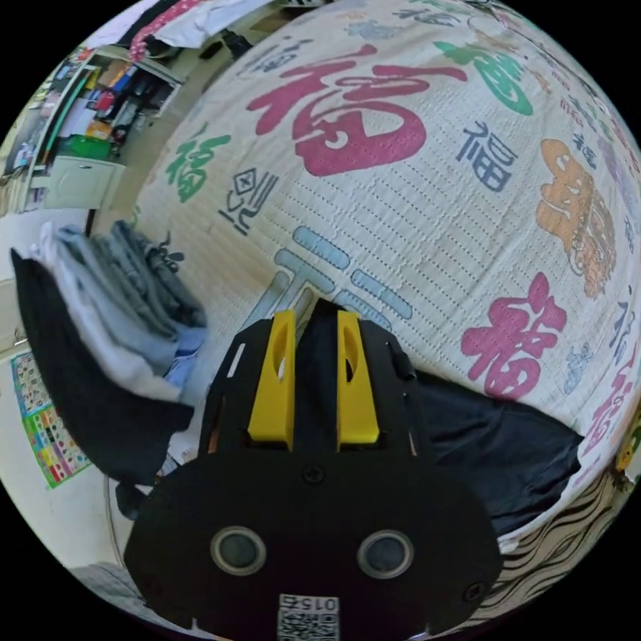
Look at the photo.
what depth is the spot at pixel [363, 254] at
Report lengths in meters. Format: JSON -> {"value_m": 0.123}
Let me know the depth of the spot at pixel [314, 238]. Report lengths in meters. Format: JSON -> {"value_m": 0.129}
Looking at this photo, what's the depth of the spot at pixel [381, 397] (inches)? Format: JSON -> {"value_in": 2.7}
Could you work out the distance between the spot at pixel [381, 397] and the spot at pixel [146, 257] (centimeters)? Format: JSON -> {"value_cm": 25.7}
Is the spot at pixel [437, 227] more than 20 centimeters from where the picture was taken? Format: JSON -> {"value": false}
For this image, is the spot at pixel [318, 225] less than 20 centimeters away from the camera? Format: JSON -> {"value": true}
